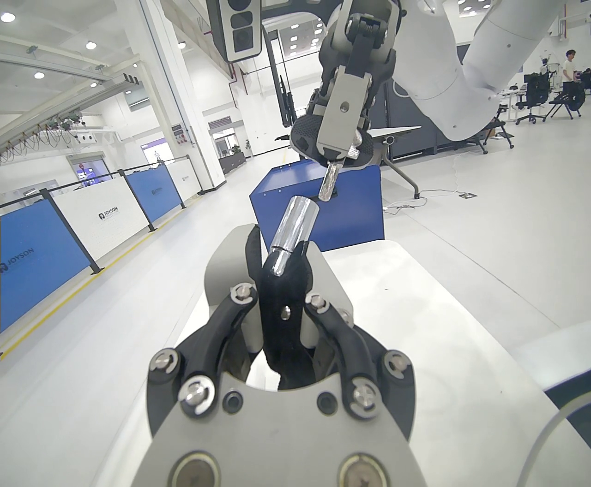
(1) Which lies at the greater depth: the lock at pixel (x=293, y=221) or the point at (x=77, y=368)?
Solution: In terms of distance to the camera, between the lock at pixel (x=293, y=221) and the point at (x=77, y=368) the larger belongs to the point at (x=77, y=368).
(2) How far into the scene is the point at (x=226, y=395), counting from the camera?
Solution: In this image, the depth of the point at (x=226, y=395) is roughly 0.06 m.
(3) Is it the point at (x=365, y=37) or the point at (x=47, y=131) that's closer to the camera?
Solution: Between the point at (x=365, y=37) and the point at (x=47, y=131), the one more in the foreground is the point at (x=365, y=37).
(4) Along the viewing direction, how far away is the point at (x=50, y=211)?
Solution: From the lens, the point at (x=50, y=211) is about 2.49 m away.
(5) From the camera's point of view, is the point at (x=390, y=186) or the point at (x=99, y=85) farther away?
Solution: Comparing the point at (x=390, y=186) and the point at (x=99, y=85), the more distant object is the point at (x=99, y=85).
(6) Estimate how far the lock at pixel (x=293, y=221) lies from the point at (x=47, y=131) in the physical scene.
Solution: The point at (x=47, y=131) and the lock at pixel (x=293, y=221) sit about 7.42 m from each other.
